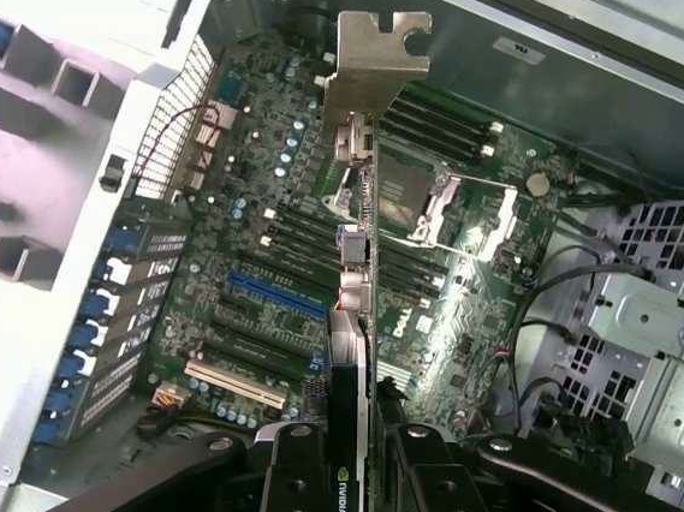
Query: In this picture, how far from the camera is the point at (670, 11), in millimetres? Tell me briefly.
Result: It's 428 millimetres away.
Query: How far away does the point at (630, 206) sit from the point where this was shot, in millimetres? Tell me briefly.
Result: 422 millimetres, roughly.
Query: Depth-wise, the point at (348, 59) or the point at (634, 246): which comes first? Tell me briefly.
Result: Going with the point at (348, 59).
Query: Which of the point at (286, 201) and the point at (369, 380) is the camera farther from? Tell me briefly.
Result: The point at (286, 201) sits farther back.
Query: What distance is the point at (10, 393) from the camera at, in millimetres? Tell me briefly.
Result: 402 millimetres.
